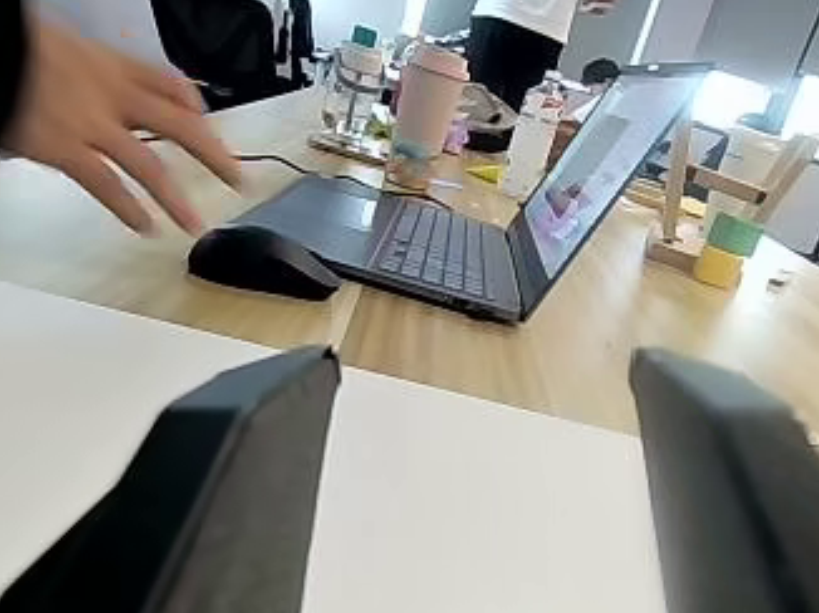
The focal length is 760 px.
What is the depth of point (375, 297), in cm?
51.1
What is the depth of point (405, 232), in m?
0.654
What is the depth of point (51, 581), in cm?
5.9
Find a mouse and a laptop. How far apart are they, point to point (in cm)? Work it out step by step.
Mouse: at (244, 257), depth ≈ 45.5 cm
Laptop: at (405, 244), depth ≈ 62.0 cm
Gap across the image ≈ 8.6 cm
Depth gap = 62.0 - 45.5 = 16.5 cm
Distance = sqrt(gap across the image^2 + depth gap^2) = sqrt(8.6^2 + 16.5^2) = 18.6 cm
